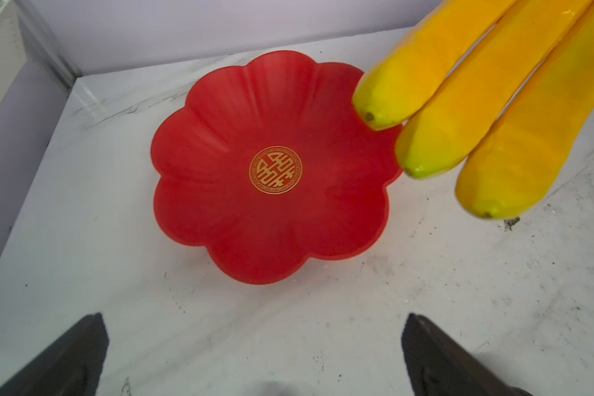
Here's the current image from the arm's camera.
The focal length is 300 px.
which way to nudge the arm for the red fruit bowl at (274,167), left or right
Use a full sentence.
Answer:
With the gripper as reference, the red fruit bowl at (274,167) sits to the right.
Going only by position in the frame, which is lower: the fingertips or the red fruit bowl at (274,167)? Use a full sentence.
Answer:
The fingertips are lower in the frame.
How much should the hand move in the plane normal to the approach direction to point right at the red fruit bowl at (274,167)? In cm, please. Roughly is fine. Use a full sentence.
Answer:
The alignment correction needed for the red fruit bowl at (274,167) in the gripper's frame is 2cm to the right and 7cm down.
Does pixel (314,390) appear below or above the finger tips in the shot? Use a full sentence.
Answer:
In the shot, pixel (314,390) is below the finger tips.
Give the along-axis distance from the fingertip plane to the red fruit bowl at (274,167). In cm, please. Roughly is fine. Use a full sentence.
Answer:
The approach depth from the fingertips to the red fruit bowl at (274,167) is about 24cm.
